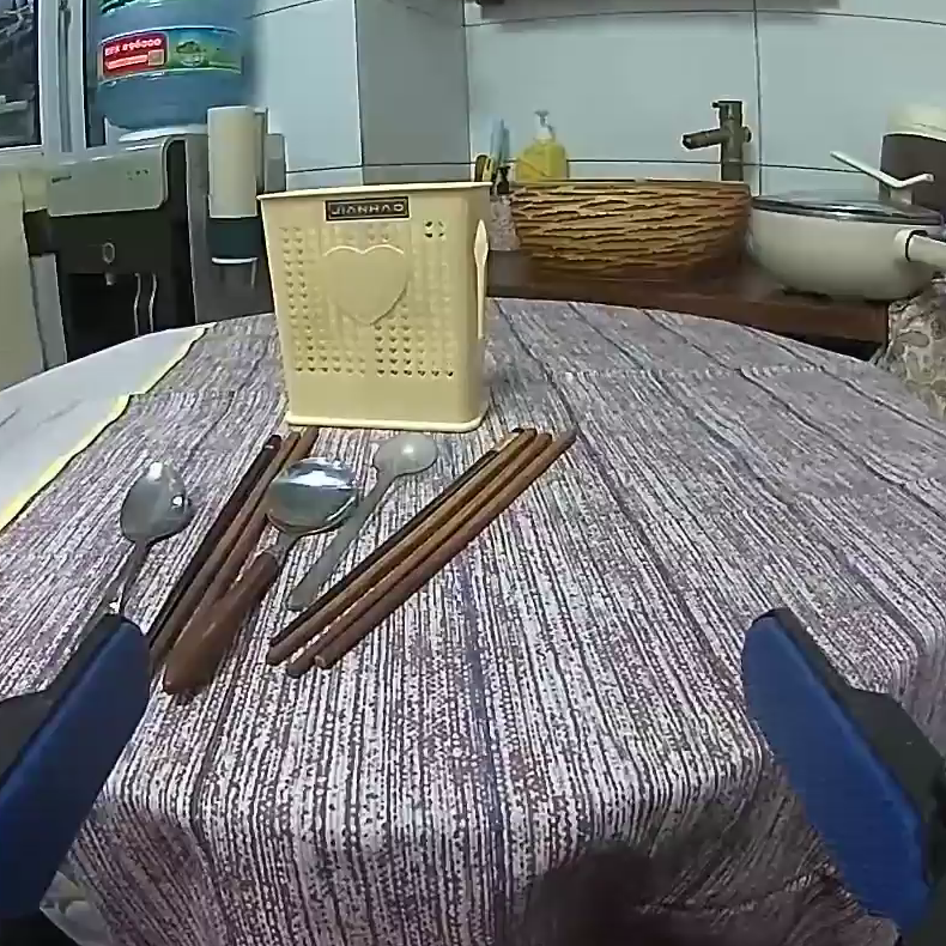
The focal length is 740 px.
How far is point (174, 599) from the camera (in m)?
0.279
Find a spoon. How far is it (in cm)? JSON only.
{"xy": [311, 491], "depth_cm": 34.4}
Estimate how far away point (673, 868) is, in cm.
18.2
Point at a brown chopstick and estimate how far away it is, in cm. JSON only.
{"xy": [458, 496], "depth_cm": 36.3}
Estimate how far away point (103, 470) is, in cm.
41.8
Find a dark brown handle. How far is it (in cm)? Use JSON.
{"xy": [199, 653], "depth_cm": 24.7}
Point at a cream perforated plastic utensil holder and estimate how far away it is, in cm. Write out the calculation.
Position in the image: (378, 274)
Opposite edges: (276, 306), (484, 306)
Span in pixels = 484 - 276 = 208 px
Actual span: about 13.4 cm
Depth = focal length * actual span / span in pixels = 740 * 13.4 / 208 = 47.7 cm
